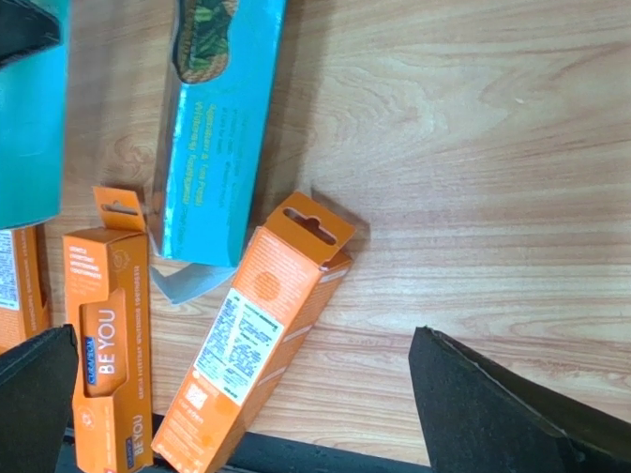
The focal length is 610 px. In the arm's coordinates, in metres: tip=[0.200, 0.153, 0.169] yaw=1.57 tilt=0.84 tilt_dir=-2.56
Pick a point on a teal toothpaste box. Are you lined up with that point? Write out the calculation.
Teal toothpaste box: pixel (221, 92)
Spot straight below the gripper: (422, 249)
Gap right in the image ≈ -0.078 m
Gap up in the image ≈ 0.070 m
Image right, in the arm's axes = (cos(yaw), sin(yaw)) = (cos(1.57), sin(1.57)) = (0.001, 1.000)
Image up, in the arm's axes = (-sin(yaw), cos(yaw)) = (-1.000, 0.001)
Move = gap right · image right + gap up · image up = -0.078 · (0.001, 1.000) + 0.070 · (-1.000, 0.001) = (-0.070, -0.078) m
Target = tip + move = (0.200, 0.153) + (-0.070, -0.078) = (0.130, 0.075) m
Length of the move = √((-0.070)² + (-0.078)²) = 0.105 m
Lined up (within 0.02 m)? 0.105 ≥ 0.02, so no
